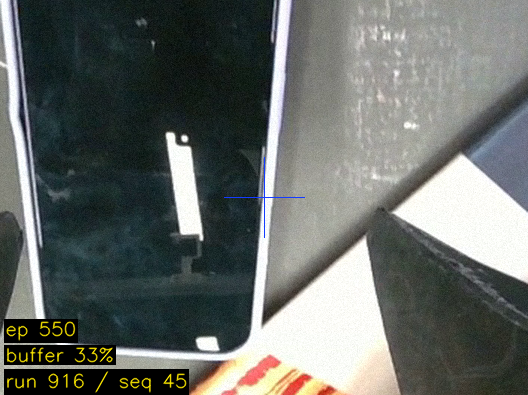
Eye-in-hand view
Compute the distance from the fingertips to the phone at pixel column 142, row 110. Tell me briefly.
That's about 0.036 meters.
